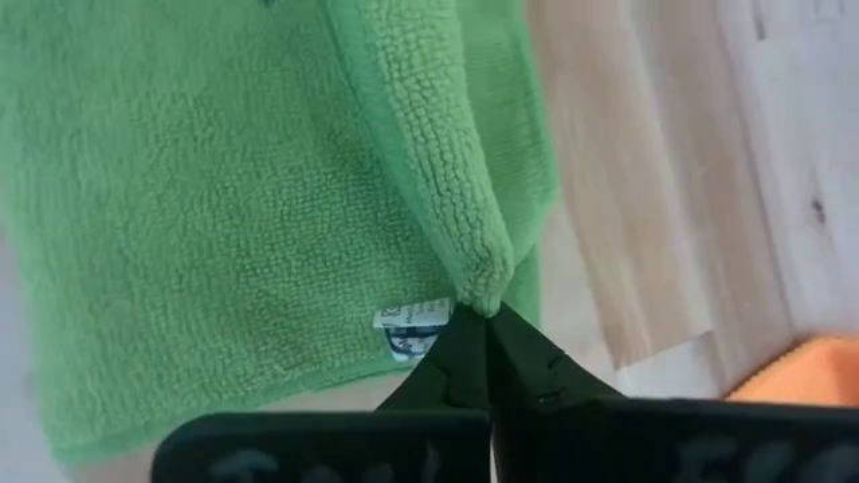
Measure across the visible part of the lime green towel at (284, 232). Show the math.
True span ~ 15.4 cm
Edge pixels: (8, 232), (538, 232)
Span in the image = 538 - 8 = 530 px
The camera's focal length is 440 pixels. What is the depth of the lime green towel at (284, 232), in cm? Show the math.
Distance from the camera = focal length * true span / span in the image = 440 * 15.4 / 530 = 12.8 cm
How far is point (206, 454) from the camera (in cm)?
3.5
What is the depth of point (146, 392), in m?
0.126
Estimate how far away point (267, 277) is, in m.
0.130
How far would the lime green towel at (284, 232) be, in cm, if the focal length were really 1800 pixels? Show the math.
Distance from the camera = focal length * true span / span in the image = 1800 * 15.4 / 530 = 52.3 cm
